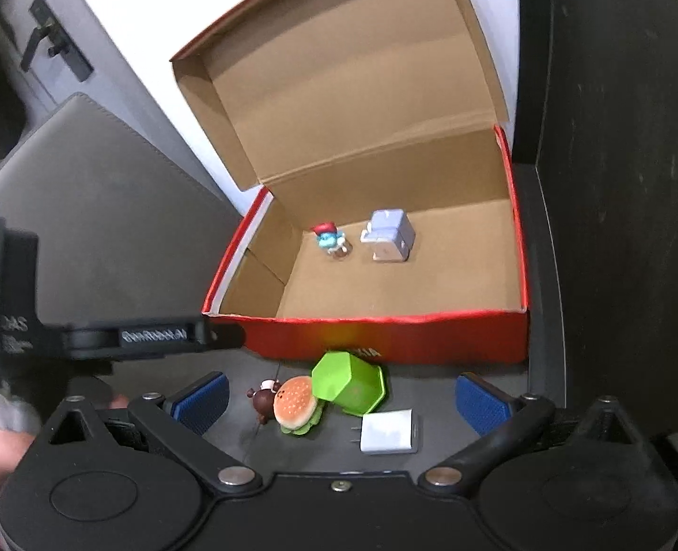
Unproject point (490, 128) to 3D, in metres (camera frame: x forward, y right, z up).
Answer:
(0.250, 0.154, 0.155)

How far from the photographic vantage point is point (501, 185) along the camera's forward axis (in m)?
0.30

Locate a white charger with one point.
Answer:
(390, 433)

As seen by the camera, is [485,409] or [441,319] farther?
[441,319]

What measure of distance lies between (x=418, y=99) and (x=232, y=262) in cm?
26.9

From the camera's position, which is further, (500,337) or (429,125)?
(429,125)

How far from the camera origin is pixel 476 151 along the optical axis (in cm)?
27.6

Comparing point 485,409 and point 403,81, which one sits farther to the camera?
point 403,81

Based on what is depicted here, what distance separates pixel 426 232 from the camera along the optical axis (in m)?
0.34

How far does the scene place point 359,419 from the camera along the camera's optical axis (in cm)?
26.4

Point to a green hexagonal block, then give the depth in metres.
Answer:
(348, 385), 0.238 metres

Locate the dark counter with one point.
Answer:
(109, 262)

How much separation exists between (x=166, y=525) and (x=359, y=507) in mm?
37

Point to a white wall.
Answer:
(142, 64)

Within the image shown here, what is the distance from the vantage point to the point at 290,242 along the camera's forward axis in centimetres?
40.7

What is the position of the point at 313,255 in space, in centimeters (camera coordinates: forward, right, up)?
(40.6, -3.5, 2.8)

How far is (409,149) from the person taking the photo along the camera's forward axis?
11.79 inches

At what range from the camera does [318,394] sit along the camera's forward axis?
0.25m

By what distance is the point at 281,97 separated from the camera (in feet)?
0.96

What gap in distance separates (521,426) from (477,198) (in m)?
0.32

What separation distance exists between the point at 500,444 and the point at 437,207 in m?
0.33
